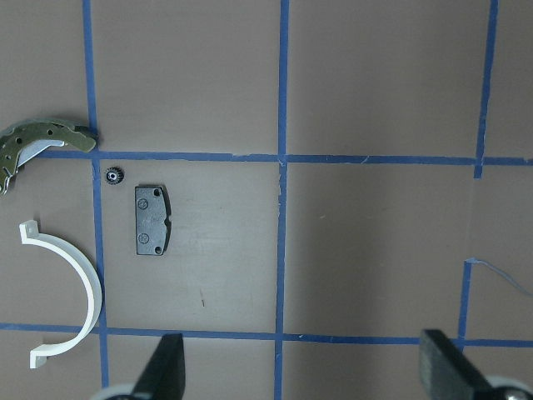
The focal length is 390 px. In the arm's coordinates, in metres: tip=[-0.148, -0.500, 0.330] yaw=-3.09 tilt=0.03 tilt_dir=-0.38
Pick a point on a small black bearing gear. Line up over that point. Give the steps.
Small black bearing gear: at (113, 174)
Spot straight below the gripper: (288, 220)
Offset right in the image ~ -0.221 m
Offset up in the image ~ 0.063 m
Image right, in the arm's axes = (cos(yaw), sin(yaw)) = (cos(-3.09), sin(-3.09)) = (-0.999, -0.052)
Image up, in the arm's axes = (-sin(yaw), cos(yaw)) = (0.052, -0.999)
Move = offset right * image right + offset up * image up = -0.221 * (-0.999, -0.052) + 0.063 * (0.052, -0.999) = (0.224, -0.051) m
Target = tip + move = (-0.148, -0.500) + (0.224, -0.051) = (0.076, -0.551) m
Distance to move = sqrt(0.224**2 + (-0.051)**2) = 0.230 m
Lined up before the move (within 0.02 m)? 0.230 >= 0.02, so no
